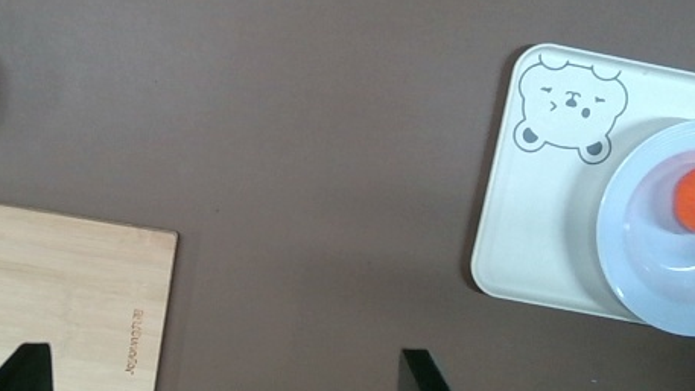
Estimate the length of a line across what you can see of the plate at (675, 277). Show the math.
Real size ≈ 21.5 cm
Edge pixels: (670, 128), (670, 332)
Size in pixels = 332 - 128 = 204 px
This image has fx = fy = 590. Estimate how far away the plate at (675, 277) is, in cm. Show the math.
Distance = focal length * real size / size in pixels = 590 * 21.5 / 204 = 62.2 cm
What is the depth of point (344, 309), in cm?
62.2
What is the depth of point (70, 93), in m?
0.606
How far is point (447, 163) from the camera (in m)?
0.613
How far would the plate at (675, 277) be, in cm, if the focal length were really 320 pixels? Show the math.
Distance = focal length * real size / size in pixels = 320 * 21.5 / 204 = 33.7 cm
